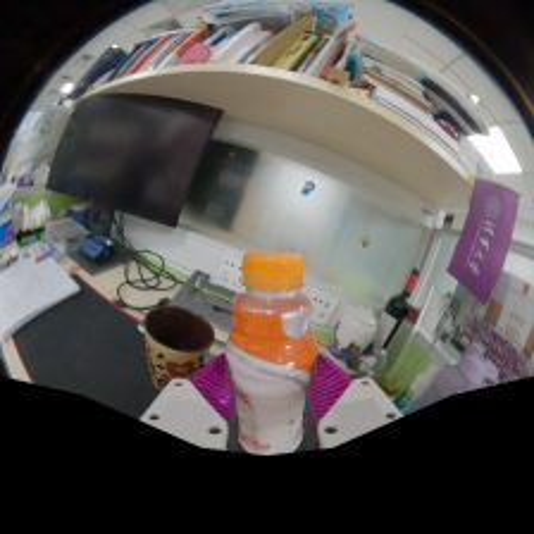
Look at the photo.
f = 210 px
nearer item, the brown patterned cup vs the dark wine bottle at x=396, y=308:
The brown patterned cup.
